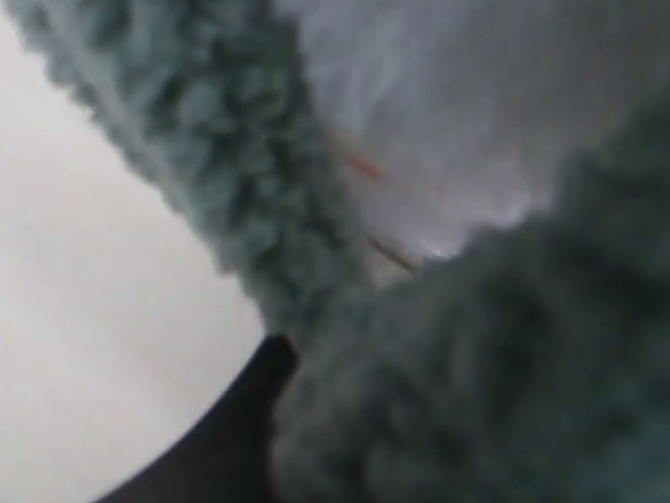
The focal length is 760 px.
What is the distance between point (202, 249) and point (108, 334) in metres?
0.025

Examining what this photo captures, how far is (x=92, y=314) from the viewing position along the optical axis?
0.149m

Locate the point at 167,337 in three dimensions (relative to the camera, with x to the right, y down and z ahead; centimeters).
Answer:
(-3.2, 1.6, 14.6)

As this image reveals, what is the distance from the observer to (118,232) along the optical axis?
0.486 ft

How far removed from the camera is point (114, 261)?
14.8 centimetres

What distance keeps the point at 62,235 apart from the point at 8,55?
40 millimetres

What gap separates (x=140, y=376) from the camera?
14.6 centimetres

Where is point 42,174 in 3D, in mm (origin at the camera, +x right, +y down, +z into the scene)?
(-59, -15, 151)

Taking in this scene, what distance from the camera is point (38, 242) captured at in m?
0.151

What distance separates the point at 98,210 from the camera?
0.149m

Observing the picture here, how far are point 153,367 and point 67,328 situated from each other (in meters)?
0.019

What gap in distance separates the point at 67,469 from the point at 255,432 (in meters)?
0.084

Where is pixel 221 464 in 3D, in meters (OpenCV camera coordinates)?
(-0.010, 0.019, 0.073)

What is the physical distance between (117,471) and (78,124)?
0.067 meters

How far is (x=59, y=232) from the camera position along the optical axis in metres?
0.150

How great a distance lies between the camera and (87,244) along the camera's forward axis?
149 mm

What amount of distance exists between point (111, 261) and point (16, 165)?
1.13 inches

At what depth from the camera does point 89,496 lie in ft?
0.484
